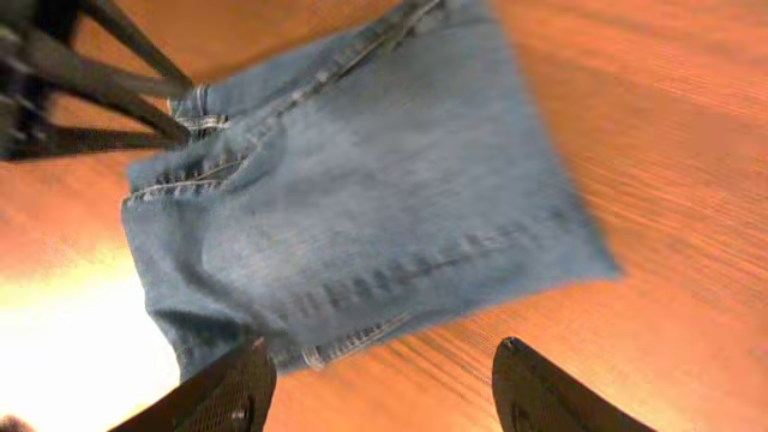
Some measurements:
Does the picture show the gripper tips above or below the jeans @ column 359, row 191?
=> Below
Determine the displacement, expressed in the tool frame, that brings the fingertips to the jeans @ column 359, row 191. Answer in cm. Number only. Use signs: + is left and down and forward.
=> 1.8, 4.0, 21.6
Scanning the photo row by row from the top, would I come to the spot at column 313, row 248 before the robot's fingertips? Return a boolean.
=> True
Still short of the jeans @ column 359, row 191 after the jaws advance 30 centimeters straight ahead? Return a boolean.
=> False
